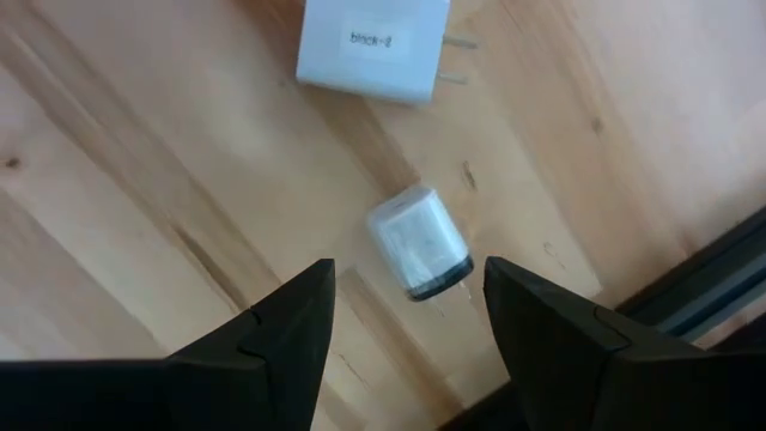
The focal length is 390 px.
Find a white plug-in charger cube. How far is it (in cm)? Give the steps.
Location: (371, 40)
Endpoints: (301, 34), (439, 53)
Span in the image = sqrt((439 - 301)^2 + (53 - 34)^2) = 139 px
True span: about 4.6 cm
Distance = focal length * true span / span in the image = 390 * 4.6 / 139 = 12.9 cm
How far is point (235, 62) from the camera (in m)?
0.149
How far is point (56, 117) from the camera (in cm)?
14.7
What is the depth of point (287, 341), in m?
0.067
